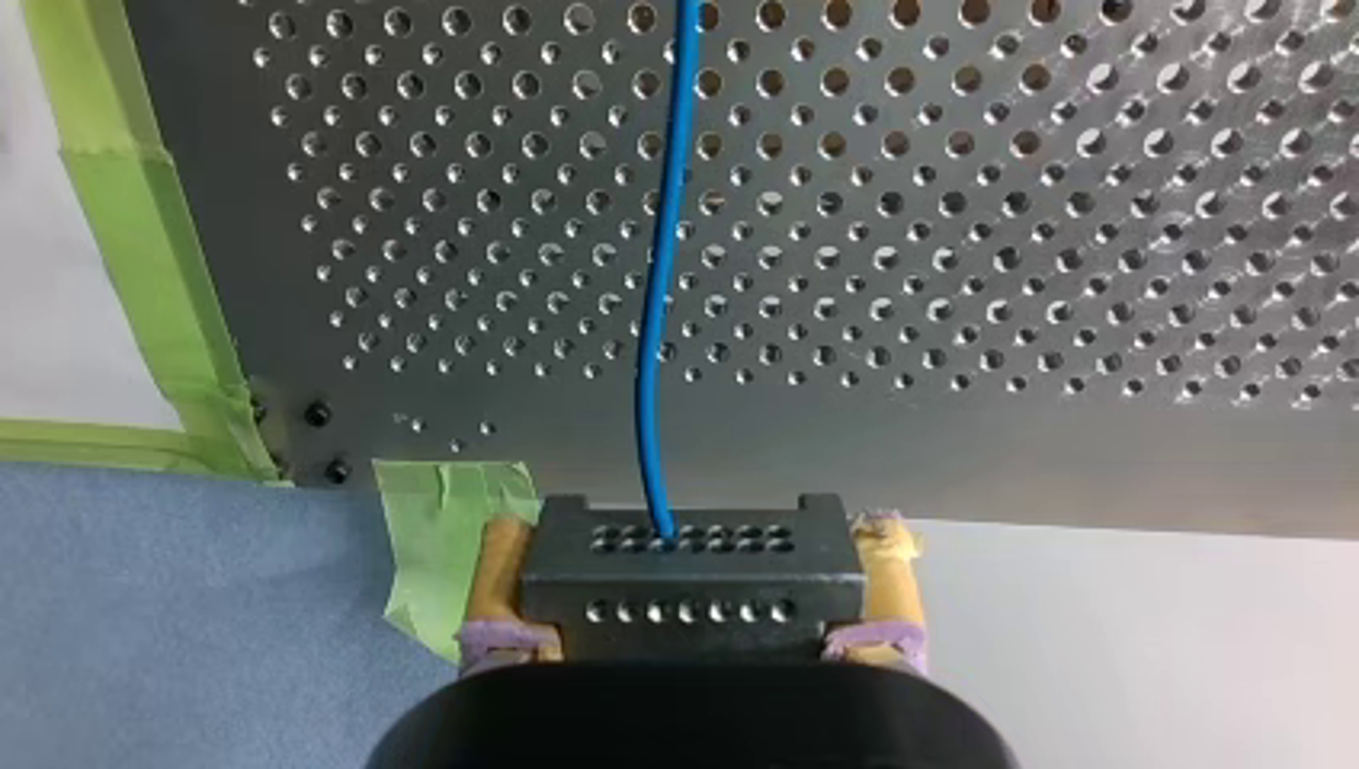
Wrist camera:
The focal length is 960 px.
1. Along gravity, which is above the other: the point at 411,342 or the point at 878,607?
The point at 878,607
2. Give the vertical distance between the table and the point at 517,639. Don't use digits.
Nine inches
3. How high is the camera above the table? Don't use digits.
Twelve inches
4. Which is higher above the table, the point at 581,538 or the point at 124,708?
The point at 581,538
